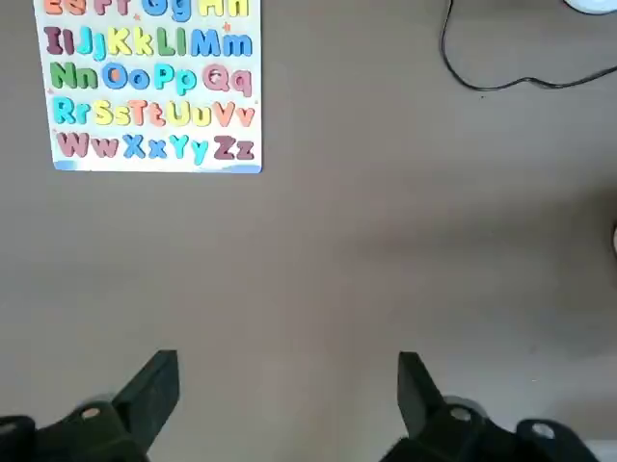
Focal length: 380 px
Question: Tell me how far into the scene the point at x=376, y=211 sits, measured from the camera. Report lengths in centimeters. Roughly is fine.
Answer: 54 centimeters

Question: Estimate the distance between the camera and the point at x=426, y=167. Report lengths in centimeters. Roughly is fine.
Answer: 53 centimeters

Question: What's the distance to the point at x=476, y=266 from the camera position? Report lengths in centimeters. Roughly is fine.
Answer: 56 centimeters

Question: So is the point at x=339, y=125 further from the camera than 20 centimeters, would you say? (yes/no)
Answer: yes

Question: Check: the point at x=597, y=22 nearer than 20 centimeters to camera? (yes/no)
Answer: no

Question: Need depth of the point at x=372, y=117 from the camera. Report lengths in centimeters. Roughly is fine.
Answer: 51 centimeters

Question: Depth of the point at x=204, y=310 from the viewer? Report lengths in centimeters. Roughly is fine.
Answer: 58 centimeters

